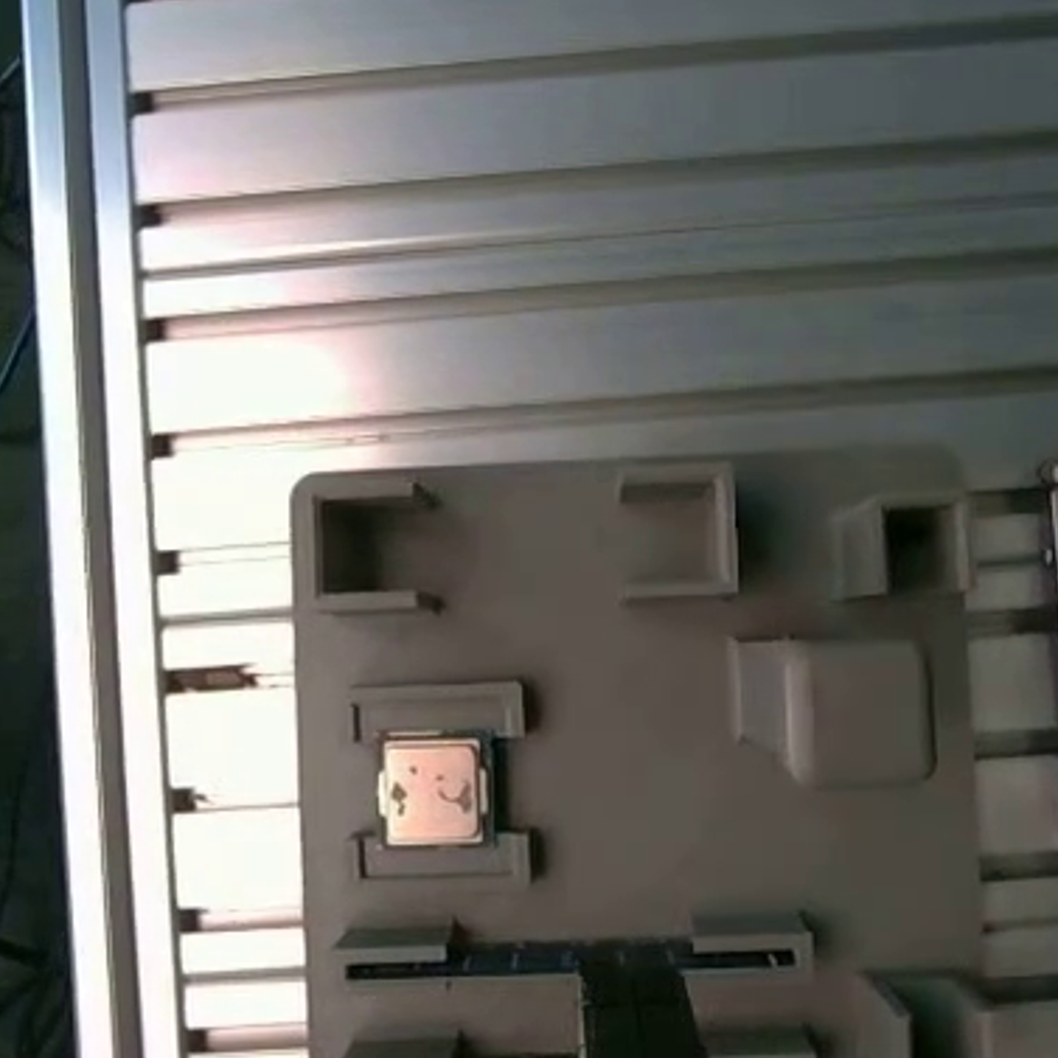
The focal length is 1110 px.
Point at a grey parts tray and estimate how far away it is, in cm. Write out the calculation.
Pixel: (691, 669)
Edge pixels: (301, 793), (971, 770)
Span in the image = sqrt((971 - 301)^2 + (793 - 770)^2) = 670 px
Physical span ≈ 21.7 cm
Distance from the camera = focal length * physical span / span in the image = 1110 * 21.7 / 670 = 36.0 cm
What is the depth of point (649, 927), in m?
0.36
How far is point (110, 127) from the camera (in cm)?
37.8
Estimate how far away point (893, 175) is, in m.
0.37
